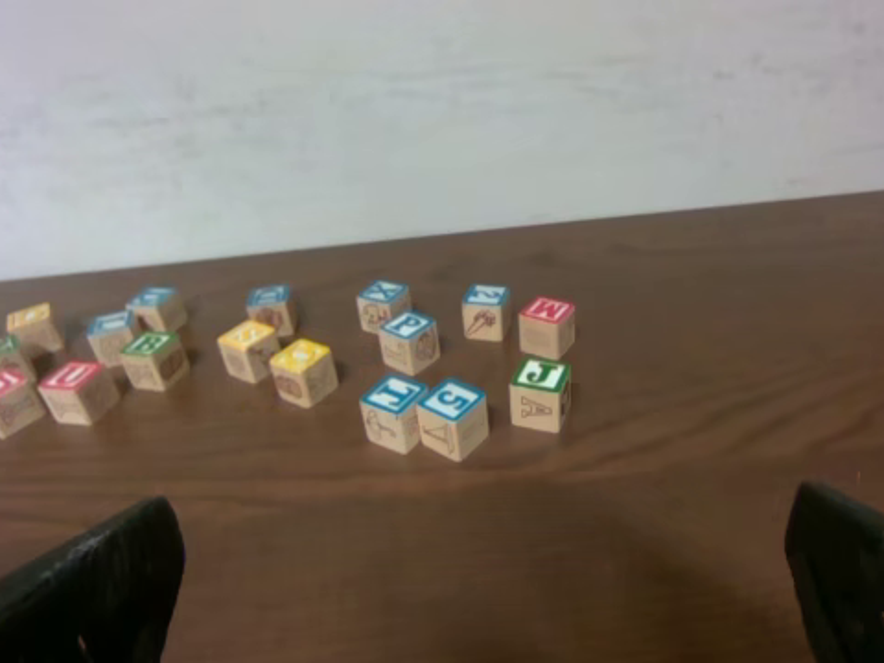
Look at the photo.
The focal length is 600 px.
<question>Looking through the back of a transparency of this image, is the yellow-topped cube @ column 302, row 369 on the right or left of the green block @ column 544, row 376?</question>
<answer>right</answer>
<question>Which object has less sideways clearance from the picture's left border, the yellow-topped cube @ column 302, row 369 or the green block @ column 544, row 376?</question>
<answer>the yellow-topped cube</answer>
